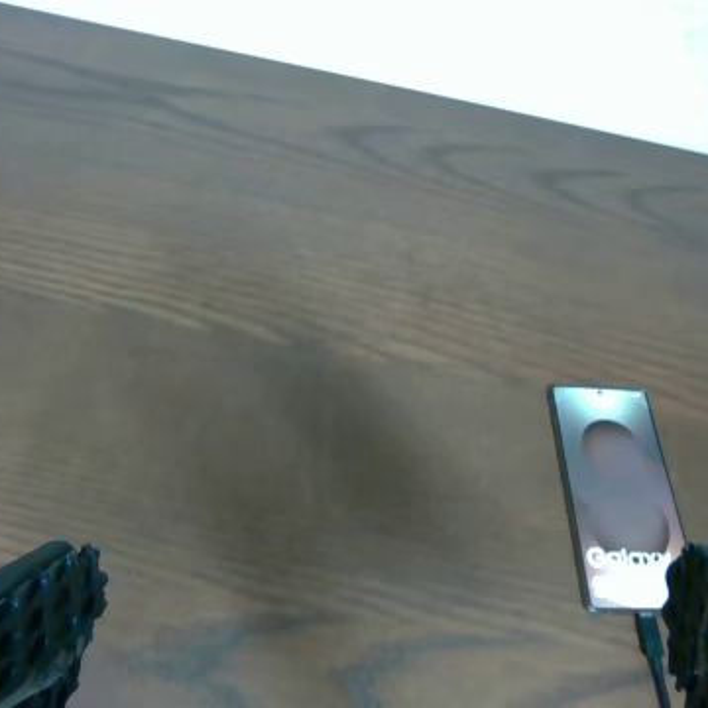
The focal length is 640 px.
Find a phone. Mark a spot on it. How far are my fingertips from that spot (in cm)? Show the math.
Where the fingertips would meet: pixel (377, 580), depth ≈ 9.5 cm
Phone: pixel (618, 484), depth ≈ 44.7 cm
Forward = object depth - fingertip depth = 44.7 - 9.5 = 35.2 cm
Right of the fingertips ≈ 16.5 cm
Down from the fingertips ≈ 5.8 cm
Straight-line distance = √(forward² + right² + down²) = √(35.2² + 16.5² + 5.8²) = 39.3 cm
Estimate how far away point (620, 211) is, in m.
0.616
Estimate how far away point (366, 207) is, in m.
0.563
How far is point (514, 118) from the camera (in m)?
0.673
